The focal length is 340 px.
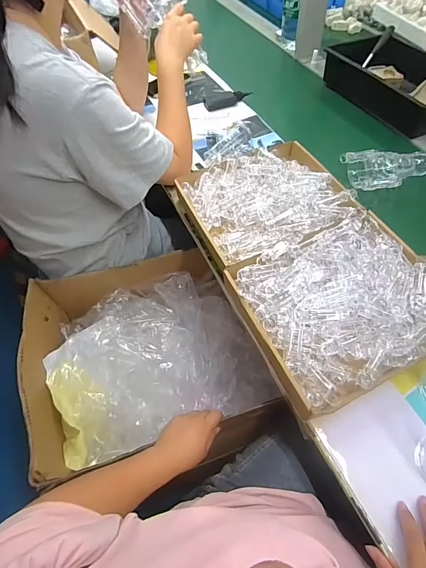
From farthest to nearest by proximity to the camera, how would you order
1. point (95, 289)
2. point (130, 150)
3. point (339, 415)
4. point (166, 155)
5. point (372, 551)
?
1. point (95, 289)
2. point (166, 155)
3. point (130, 150)
4. point (339, 415)
5. point (372, 551)

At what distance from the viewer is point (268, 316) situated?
0.530 m

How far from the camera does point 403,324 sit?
48.6 cm

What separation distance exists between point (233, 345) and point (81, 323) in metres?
0.370

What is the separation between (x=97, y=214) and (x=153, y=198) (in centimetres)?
22.3

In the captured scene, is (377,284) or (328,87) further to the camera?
(328,87)

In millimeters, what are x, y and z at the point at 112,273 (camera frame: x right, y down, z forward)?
(-239, -26, 856)

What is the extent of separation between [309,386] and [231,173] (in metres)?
0.470

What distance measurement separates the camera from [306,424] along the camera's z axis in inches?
19.48

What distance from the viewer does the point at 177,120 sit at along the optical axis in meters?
0.748

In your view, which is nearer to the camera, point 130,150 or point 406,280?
point 406,280

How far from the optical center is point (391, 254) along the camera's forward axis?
0.551 m

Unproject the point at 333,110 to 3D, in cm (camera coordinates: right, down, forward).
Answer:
(37.7, -54.0, 104.3)

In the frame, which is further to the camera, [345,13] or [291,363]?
[345,13]

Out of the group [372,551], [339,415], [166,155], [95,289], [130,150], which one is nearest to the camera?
[372,551]

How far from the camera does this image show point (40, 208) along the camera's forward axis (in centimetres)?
70.0

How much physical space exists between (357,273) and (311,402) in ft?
0.720

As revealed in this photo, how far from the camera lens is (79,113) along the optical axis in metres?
0.572

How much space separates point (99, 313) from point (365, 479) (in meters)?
0.666

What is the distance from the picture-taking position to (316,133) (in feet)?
3.513

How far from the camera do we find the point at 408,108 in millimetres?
847

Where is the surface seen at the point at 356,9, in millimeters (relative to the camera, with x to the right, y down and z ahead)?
(568, -1078, 1312)

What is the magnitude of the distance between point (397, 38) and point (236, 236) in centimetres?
92.9
